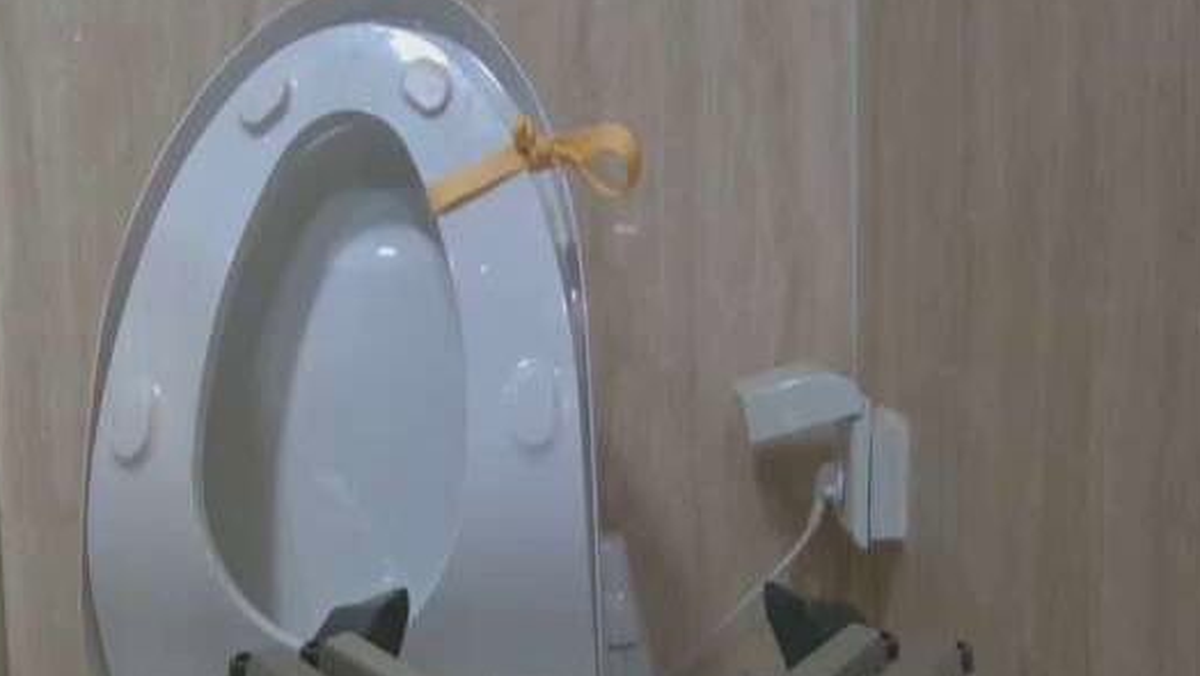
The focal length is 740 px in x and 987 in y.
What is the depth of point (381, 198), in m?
0.615
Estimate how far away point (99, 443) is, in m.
0.542
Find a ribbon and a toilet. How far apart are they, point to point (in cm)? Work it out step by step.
Ribbon: at (475, 177), depth ≈ 54.6 cm
Toilet: at (342, 392), depth ≈ 60.6 cm
Gap in the image plane ≈ 16.6 cm
Depth gap = 60.6 - 54.6 = 6.0 cm
Distance = √(gap in the image plane² + depth gap²) = √(16.6² + 6.0²) = 17.7 cm
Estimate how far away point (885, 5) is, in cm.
74.1
